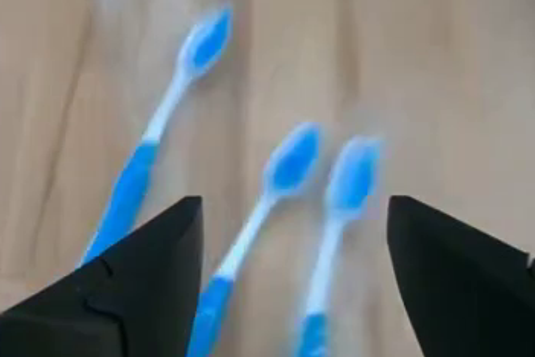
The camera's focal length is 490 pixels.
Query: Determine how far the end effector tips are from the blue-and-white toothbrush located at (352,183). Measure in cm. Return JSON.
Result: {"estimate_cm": 7.9}
